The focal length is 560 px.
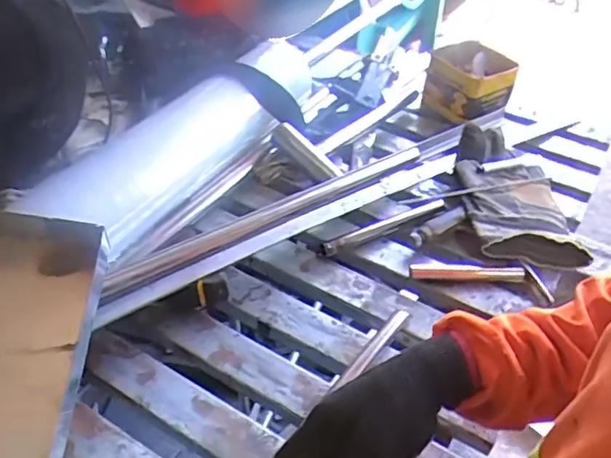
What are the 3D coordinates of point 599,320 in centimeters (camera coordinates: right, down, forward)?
(21.7, 6.8, 41.6)

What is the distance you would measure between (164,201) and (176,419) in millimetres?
277

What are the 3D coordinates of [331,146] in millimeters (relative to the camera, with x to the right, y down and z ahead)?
(38, -123, 838)

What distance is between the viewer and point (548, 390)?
0.412 m

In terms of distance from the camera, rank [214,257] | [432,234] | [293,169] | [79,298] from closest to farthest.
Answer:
[79,298] < [214,257] < [432,234] < [293,169]

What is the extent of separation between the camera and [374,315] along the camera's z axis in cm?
65.6

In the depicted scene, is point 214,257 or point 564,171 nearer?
point 214,257

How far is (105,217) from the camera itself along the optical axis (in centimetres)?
75.6

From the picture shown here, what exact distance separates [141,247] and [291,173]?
0.860 ft

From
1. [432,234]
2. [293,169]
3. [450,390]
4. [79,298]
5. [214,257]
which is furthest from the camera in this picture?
[293,169]

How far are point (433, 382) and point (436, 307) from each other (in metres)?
0.279

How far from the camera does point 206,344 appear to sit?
61.3 centimetres

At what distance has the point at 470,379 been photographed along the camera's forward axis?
1.323 ft

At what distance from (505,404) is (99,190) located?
1.778 feet

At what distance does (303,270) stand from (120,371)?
0.796ft

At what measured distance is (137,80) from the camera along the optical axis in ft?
2.940

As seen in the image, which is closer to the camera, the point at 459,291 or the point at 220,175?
the point at 459,291

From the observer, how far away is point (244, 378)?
589 mm

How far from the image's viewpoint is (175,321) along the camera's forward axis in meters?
0.623

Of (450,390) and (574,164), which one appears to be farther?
(574,164)

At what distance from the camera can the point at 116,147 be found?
2.283ft

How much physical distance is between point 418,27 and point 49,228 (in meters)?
1.784

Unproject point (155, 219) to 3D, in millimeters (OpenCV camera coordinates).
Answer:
(-186, -12, 698)
